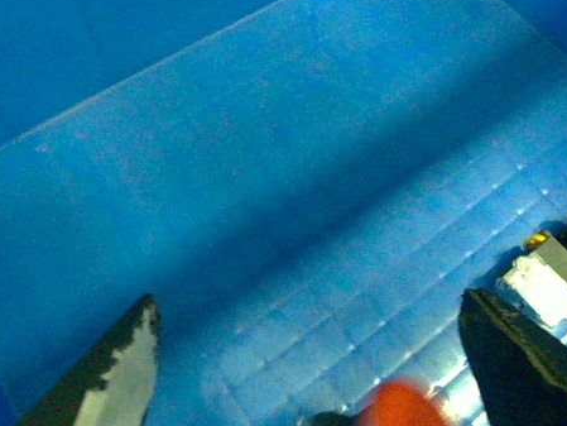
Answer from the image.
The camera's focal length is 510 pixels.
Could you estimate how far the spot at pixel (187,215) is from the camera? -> 0.283m
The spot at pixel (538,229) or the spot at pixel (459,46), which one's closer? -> The spot at pixel (538,229)
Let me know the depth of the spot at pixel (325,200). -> 0.295m
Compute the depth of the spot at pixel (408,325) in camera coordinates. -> 0.271m
